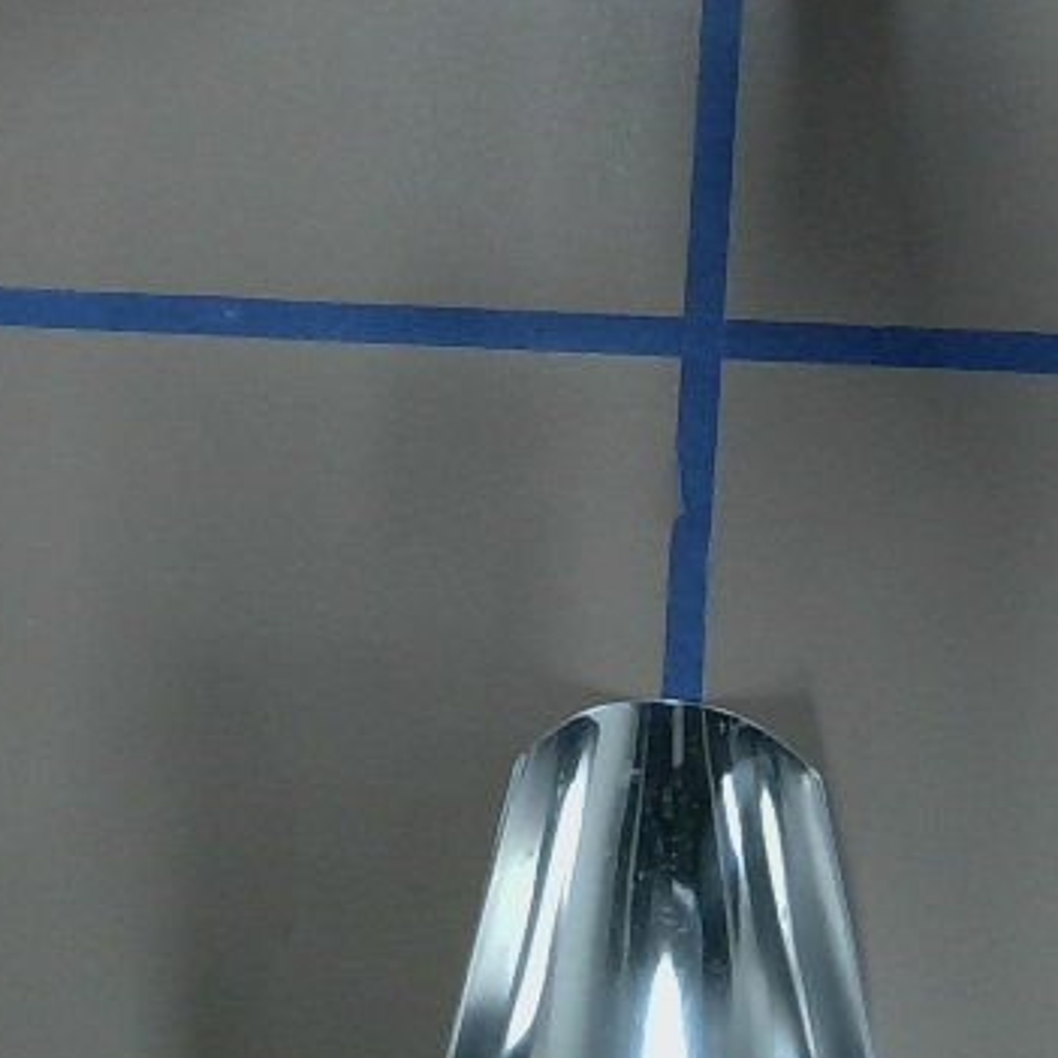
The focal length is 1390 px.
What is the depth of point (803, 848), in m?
0.325
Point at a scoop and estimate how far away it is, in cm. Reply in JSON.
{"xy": [658, 1005], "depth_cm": 31.1}
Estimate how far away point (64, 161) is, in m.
0.360
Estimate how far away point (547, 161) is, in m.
0.352
